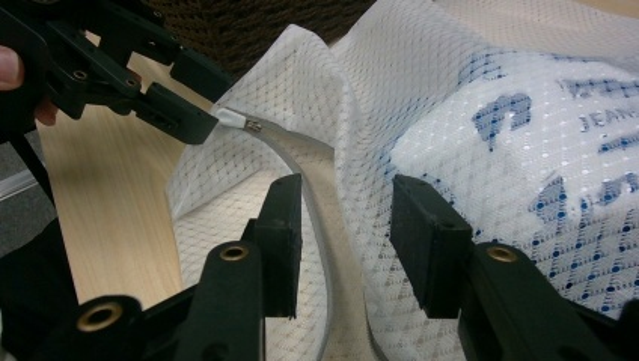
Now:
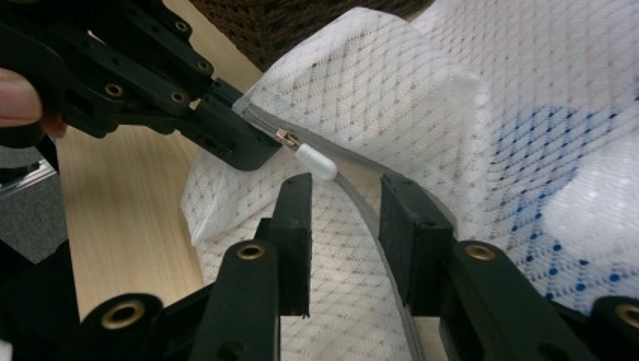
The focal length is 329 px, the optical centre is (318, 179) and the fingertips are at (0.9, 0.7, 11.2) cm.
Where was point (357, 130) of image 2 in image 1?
[297, 118]
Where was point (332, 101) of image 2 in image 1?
[280, 99]
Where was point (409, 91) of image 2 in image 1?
[323, 90]
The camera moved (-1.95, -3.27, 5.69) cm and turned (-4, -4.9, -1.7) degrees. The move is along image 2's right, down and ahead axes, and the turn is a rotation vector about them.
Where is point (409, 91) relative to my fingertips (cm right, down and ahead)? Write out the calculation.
In image 1: (323, 90)
Lens distortion: small
With the camera's turn undone = (323, 90) rotated by (4, 4.9, 1.7) degrees = (355, 65)
Disparity in x = 355 - 409 = -54 px
Pixels from centre = 355 - 318 = 37 px
Depth = (focal length * move right - pixels from centre * move ahead) / disparity = (329 * (-1.95) - 37 * 5.69) / (-54) = (-641.55 - 210.53) / (-54) = -852.08 / (-54) = 15.8 cm
Right of the camera = (x - centre x) * depth / focal length = (409 - 318) * 15.8 / 329 = 4.4 cm
Down from the camera = (y - centre y) * depth / focal length = (91 - 179) * 15.8 / 329 = -4.2 cm
From the fingertips = (right, down, depth) - fingertips = (4.4, -4.2, 15.8) - (0.9, 0.7, 11.2) = (3.5, -4.9, 4.6) cm
Would closing now pinch that exact spot? no
